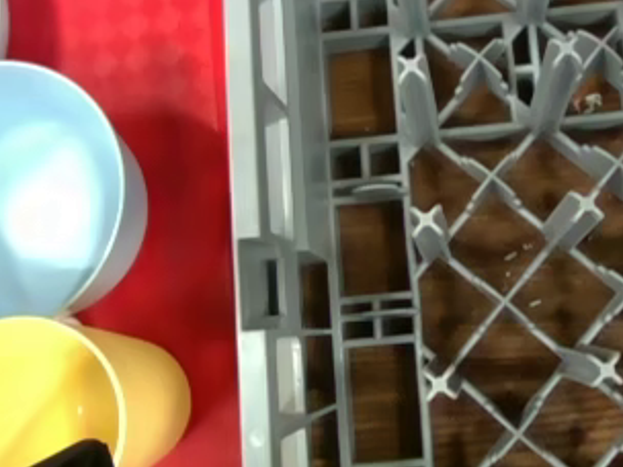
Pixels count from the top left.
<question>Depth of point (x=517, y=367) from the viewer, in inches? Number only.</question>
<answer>11.0</answer>
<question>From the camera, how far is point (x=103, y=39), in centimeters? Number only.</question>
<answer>35.6</answer>
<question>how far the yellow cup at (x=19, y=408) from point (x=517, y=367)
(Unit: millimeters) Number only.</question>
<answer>208</answer>
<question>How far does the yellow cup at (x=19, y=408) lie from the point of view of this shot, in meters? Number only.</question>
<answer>0.297</answer>
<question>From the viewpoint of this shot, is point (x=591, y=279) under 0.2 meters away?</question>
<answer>no</answer>
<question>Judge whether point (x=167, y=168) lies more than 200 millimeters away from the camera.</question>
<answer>yes</answer>
